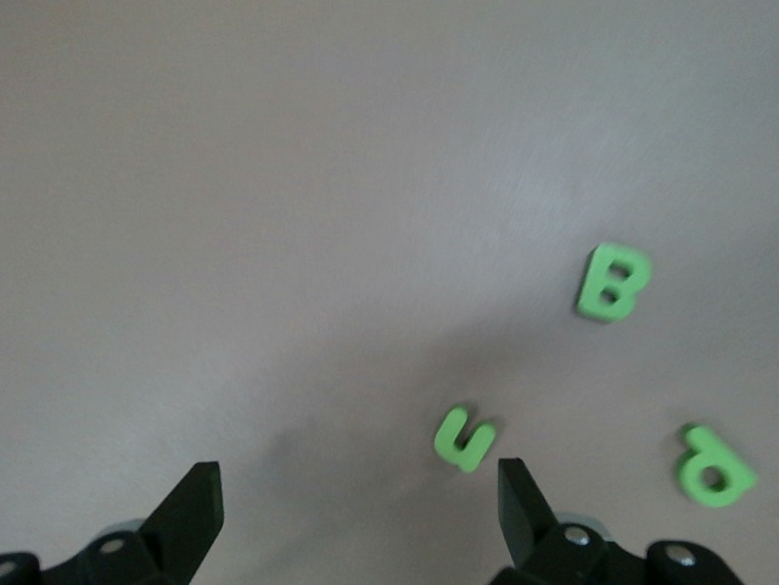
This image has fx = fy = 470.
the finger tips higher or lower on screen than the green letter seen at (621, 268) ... lower
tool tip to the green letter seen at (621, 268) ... 118 millimeters
